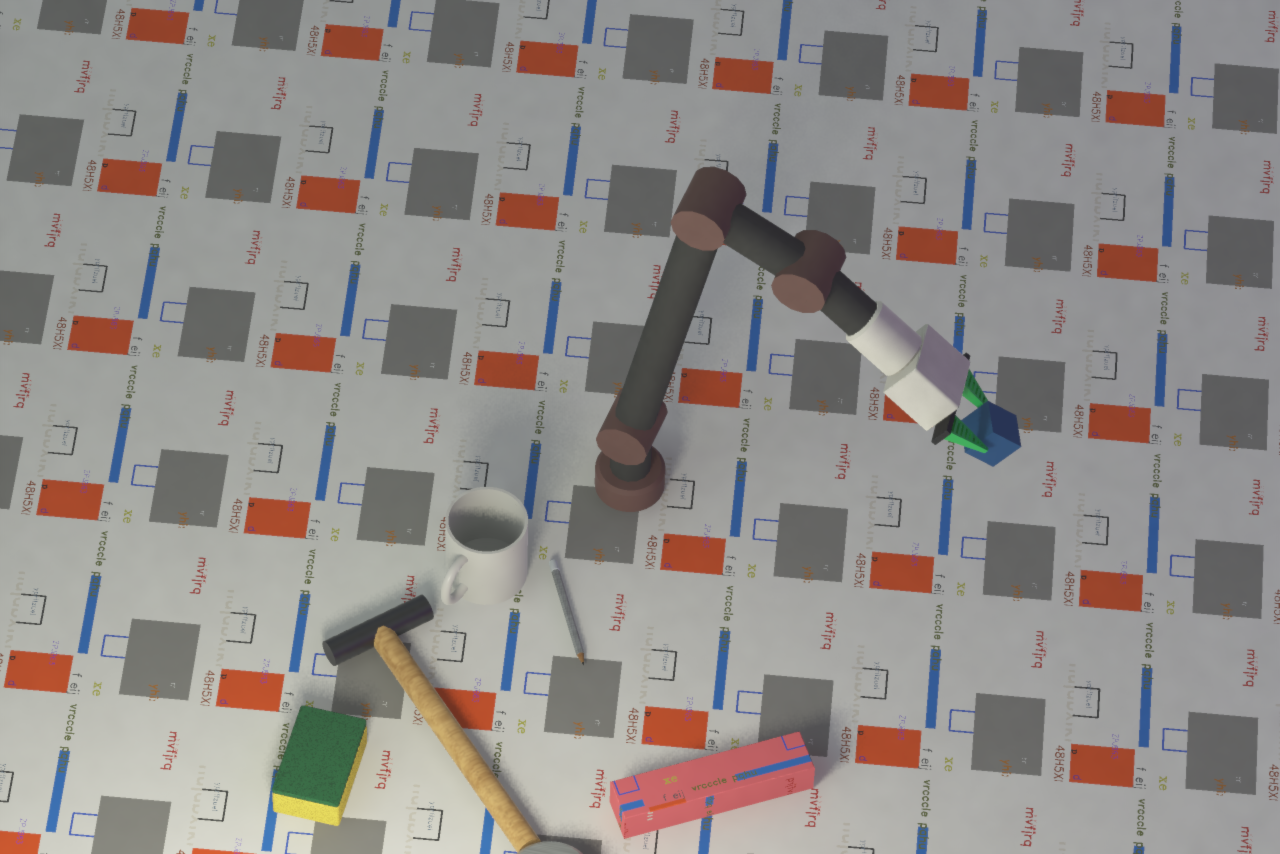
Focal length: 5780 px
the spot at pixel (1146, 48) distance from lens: 6.12 metres.
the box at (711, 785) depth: 5.51 metres.
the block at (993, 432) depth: 5.43 metres.
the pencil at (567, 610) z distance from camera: 5.66 metres.
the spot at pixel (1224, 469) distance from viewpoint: 5.79 metres.
